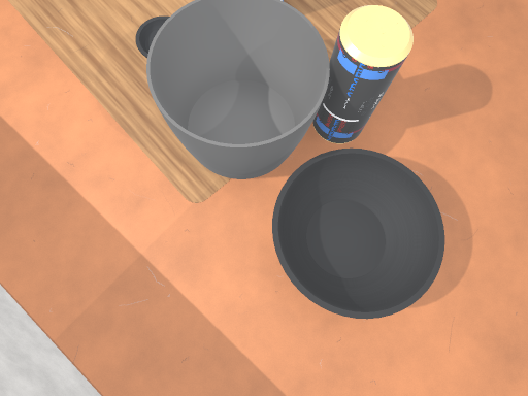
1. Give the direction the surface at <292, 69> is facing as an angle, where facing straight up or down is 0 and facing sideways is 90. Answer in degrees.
~82°
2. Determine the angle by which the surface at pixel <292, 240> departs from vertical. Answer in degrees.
~42°
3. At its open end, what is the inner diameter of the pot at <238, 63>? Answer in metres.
~0.135 m
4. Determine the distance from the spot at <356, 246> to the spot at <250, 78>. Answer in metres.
~0.205 m
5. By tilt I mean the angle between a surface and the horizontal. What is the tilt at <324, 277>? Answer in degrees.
~41°
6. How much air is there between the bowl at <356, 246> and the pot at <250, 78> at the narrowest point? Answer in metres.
~0.015 m
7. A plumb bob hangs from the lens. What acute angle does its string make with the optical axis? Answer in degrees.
~17°
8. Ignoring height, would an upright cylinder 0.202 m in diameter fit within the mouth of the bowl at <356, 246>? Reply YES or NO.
NO
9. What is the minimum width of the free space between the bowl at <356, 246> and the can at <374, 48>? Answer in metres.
~0.025 m
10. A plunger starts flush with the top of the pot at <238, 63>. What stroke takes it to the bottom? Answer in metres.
~0.101 m
